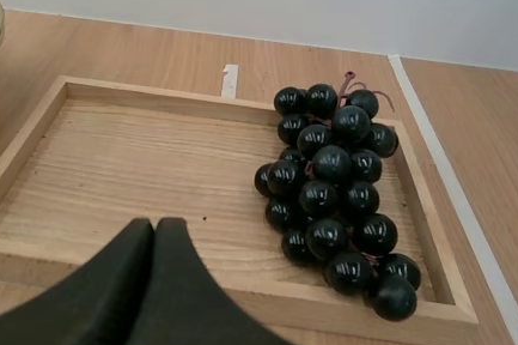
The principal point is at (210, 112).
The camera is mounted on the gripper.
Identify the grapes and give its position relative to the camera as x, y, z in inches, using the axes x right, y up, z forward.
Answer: 2.5, -1.6, 9.4
